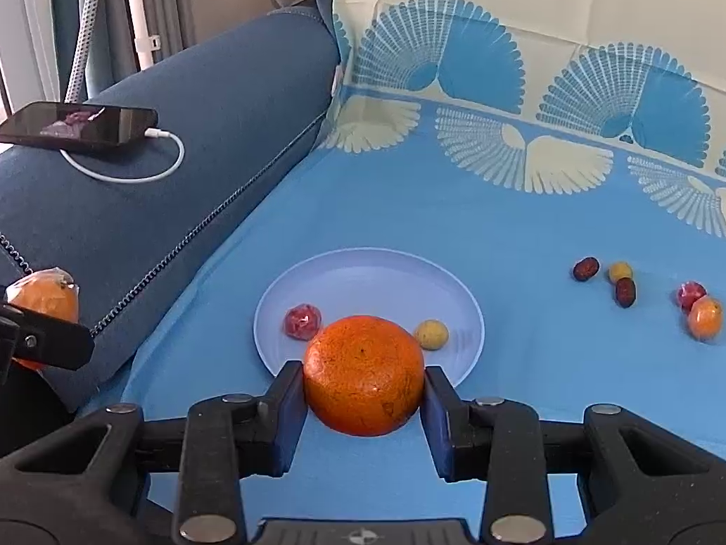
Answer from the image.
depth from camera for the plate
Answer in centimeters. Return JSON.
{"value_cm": 51}
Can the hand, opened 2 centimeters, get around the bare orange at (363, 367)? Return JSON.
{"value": false}
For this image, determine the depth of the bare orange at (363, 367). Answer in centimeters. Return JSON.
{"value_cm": 13}
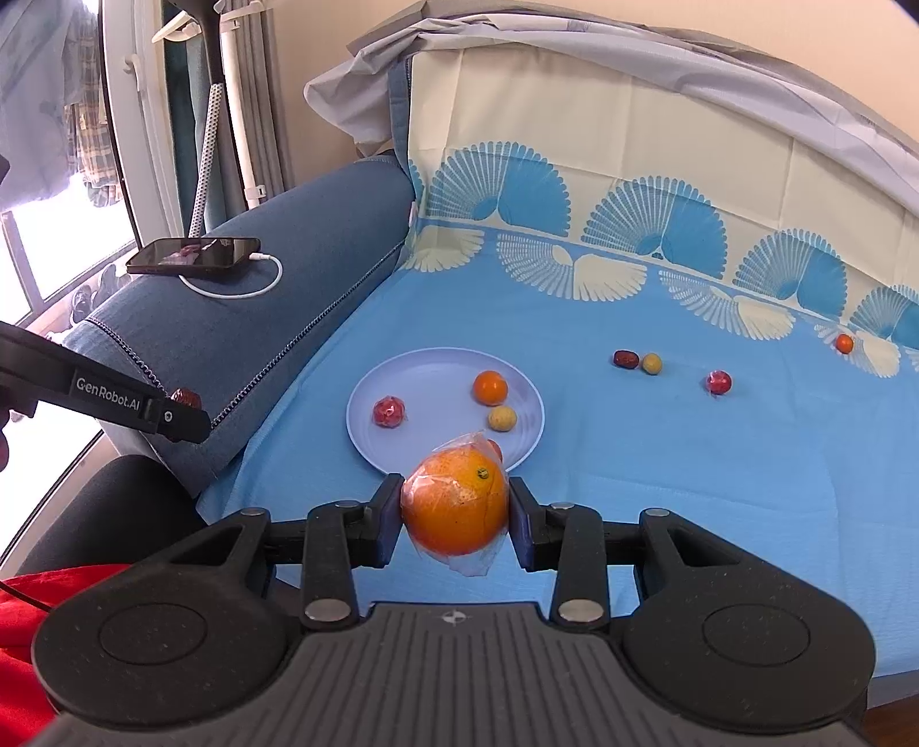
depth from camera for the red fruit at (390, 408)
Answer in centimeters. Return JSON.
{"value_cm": 43}
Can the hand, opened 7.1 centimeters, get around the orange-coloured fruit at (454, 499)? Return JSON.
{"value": true}
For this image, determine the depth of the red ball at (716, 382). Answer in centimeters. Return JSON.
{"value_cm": 47}
